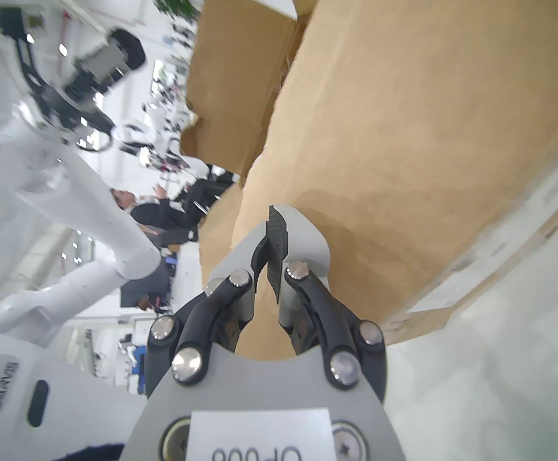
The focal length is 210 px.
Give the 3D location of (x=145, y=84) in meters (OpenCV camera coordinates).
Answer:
(-3.557, -3.956, 5.759)

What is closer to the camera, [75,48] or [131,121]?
[131,121]

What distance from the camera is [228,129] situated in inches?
12.73

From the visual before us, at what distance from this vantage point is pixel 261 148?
0.337m

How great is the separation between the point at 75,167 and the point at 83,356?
19.808 ft

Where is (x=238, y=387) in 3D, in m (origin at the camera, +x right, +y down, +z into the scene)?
(-0.008, 0.044, 0.054)

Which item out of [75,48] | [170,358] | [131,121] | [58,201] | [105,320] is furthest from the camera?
[75,48]

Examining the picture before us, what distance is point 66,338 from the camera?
4009 mm

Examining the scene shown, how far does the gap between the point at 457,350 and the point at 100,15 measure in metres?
9.021

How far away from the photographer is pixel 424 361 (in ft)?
0.718

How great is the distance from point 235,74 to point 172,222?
1.876m

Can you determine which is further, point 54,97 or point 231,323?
point 54,97

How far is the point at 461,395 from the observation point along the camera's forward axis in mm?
182

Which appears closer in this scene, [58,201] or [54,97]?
[54,97]

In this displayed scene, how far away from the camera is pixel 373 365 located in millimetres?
61

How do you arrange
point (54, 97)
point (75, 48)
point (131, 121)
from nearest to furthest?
point (54, 97)
point (131, 121)
point (75, 48)

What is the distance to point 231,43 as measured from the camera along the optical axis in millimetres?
269

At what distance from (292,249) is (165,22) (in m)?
8.051

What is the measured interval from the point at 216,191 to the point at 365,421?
86.54 inches

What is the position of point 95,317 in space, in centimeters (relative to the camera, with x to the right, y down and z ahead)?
(-365.7, 197.9, 422.4)

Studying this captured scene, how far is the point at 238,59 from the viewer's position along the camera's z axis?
0.278m

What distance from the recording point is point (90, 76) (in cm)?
22.8

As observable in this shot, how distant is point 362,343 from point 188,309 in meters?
0.063
